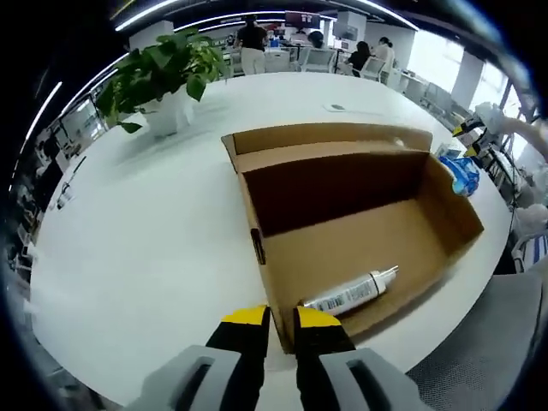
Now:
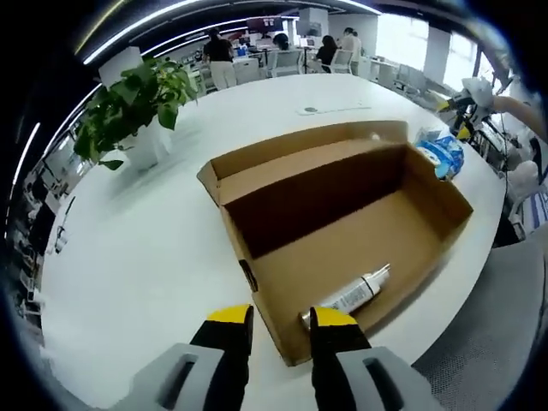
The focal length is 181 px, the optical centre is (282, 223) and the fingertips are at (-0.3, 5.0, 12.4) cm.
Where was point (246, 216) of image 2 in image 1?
[264, 189]
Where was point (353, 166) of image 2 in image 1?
[374, 164]
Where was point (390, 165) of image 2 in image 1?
[409, 171]
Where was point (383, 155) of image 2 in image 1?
[403, 159]
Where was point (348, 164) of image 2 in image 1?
[371, 160]
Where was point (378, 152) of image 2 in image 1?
[399, 156]
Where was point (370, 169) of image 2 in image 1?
[390, 170]
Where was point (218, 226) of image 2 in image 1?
[232, 200]
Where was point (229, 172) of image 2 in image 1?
[249, 149]
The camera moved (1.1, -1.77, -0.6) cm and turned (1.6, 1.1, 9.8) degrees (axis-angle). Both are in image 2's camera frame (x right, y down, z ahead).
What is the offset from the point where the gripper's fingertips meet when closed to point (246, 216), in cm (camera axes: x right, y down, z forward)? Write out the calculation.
Match in image 1: (264, 189)
Lens distortion: small
Corrected for the turn = (264, 189) rotated by (-1.6, -1.1, -9.8) degrees = (256, 198)
Parallax in y = 198 − 216 = -18 px
Pixels from centre = 198 − 223 = -25 px
Depth = (focal length × move down − pixels from centre × move ahead) ÷ parallax = (181 × (-1.77) − (-25) × (-0.6)) ÷ (-18) = (-320.37 − 15) ÷ (-18) = -335.37 ÷ (-18) = 18.6 cm
Right of the camera = (x − centre x) × depth ÷ focal length = (246 − 282) × 18.6 ÷ 181 = -3.7 cm
Down from the camera = (y − centre y) × depth ÷ focal length = (216 − 223) × 18.6 ÷ 181 = -0.7 cm
Offset = (right, down, depth) − fingertips = (-3.7, -0.7, 18.6) − (-0.3, 5.0, 12.4) = (-3.4, -5.7, 6.2) cm
Between the fingers? no
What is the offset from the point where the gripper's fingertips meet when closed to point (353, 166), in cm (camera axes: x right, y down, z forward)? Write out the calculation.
Match in image 1: (374, 164)
Lens distortion: too large to triangulate
Depth ≈ 21.0 cm
Right of the camera ≈ 9.0 cm
Down from the camera ≈ -7.3 cm
Offset = (right, down, depth) − fingertips = (9.0, -7.3, 21.0) − (-0.3, 5.0, 12.4) = (9.3, -12.3, 8.6) cm
Between the fingers? no
